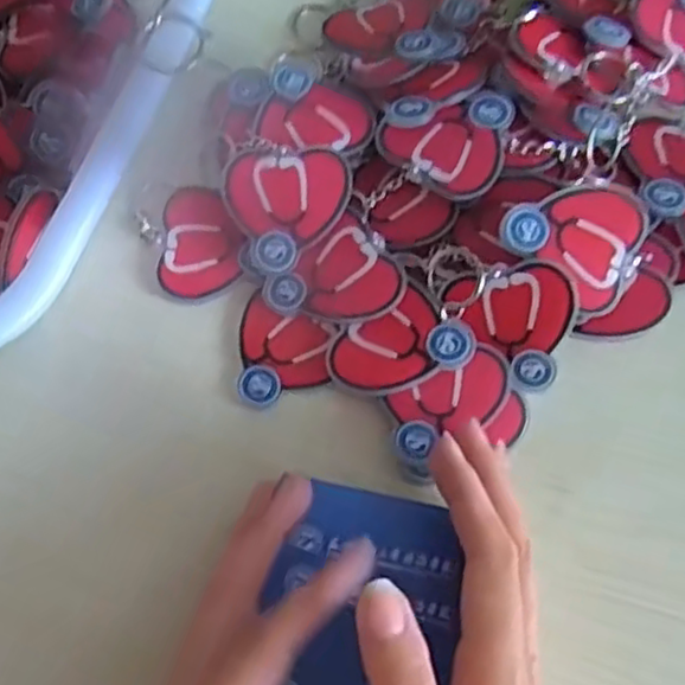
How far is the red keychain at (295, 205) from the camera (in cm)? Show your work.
Edge pixels: (223, 189), (351, 189)
Real size: about 5.4 cm
Apparent size = 351 - 223 = 128 px
Focal length: about 810 px
Depth = focal length * real size / apparent size = 810 * 5.4 / 128 = 34.2 cm
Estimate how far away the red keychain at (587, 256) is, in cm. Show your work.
Edge pixels: (506, 209), (614, 306)
Real size: about 5.7 cm
Apparent size = sqrt((614 - 506)^2 + (306 - 209)^2) = 145 px
Depth = focal length * real size / apparent size = 810 * 5.7 / 145 = 31.8 cm
